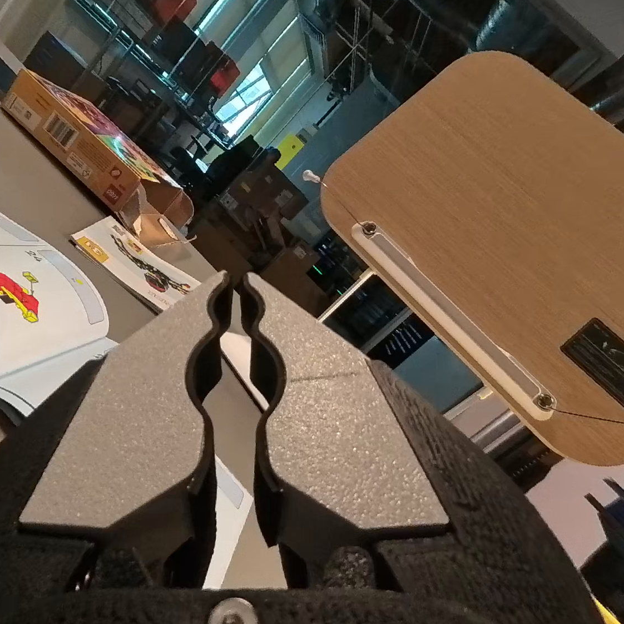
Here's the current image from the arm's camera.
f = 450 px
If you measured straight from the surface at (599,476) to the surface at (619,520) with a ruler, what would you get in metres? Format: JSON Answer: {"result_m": 2.01}
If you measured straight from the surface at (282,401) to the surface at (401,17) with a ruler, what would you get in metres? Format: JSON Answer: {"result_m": 5.54}
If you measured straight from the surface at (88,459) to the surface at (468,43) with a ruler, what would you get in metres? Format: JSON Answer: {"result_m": 4.89}
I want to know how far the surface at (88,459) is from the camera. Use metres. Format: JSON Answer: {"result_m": 0.07}
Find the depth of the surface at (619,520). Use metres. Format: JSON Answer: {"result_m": 2.21}
